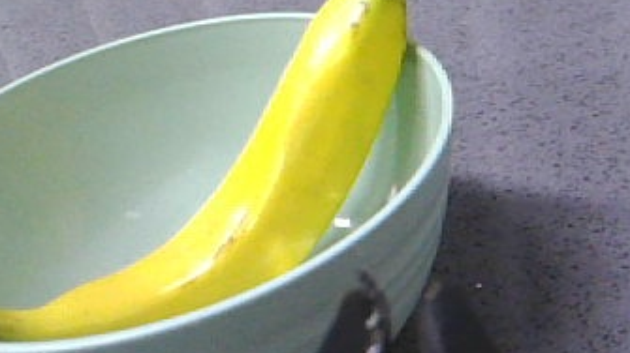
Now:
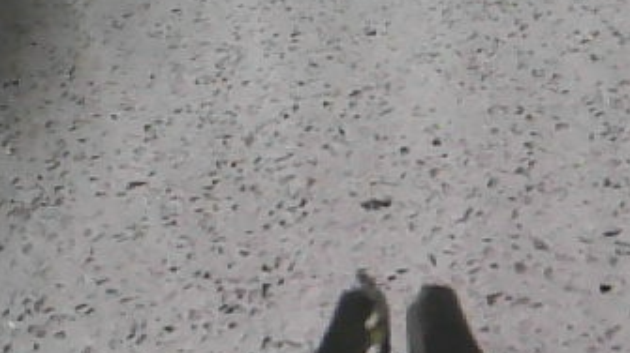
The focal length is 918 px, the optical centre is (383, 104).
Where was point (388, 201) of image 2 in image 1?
out of view
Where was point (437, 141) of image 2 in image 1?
out of view
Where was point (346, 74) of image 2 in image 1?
out of view
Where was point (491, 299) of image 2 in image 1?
out of view
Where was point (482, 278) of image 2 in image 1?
out of view
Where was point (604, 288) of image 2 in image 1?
out of view
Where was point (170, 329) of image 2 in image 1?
out of view
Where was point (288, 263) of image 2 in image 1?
out of view
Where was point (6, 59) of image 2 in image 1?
out of view
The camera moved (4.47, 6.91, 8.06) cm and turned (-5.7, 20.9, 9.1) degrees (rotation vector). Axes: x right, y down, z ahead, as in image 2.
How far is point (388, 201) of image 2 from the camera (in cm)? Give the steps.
Same point in image 1: out of view, so can't triangulate
Estimated depth ~ 19.3 cm
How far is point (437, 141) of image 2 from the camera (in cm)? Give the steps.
Same point in image 1: out of view, so can't triangulate
Estimated depth ~ 20.7 cm
